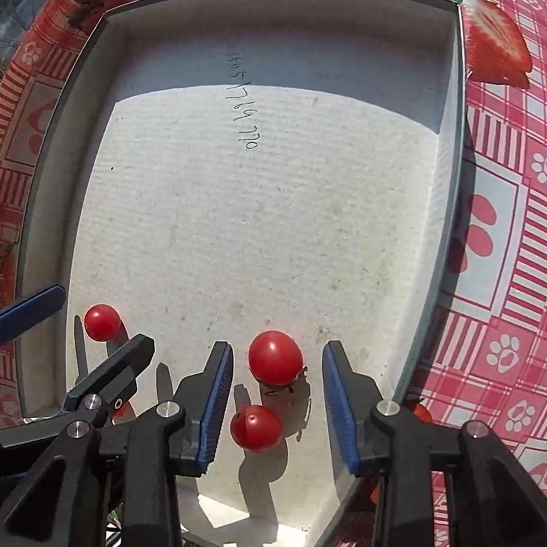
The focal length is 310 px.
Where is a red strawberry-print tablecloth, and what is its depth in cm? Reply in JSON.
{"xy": [534, 212], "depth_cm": 10.6}
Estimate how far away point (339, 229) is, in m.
0.126
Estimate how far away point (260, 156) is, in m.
0.133
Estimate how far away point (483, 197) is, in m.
0.114
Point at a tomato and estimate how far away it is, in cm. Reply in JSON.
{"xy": [275, 357], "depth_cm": 11.5}
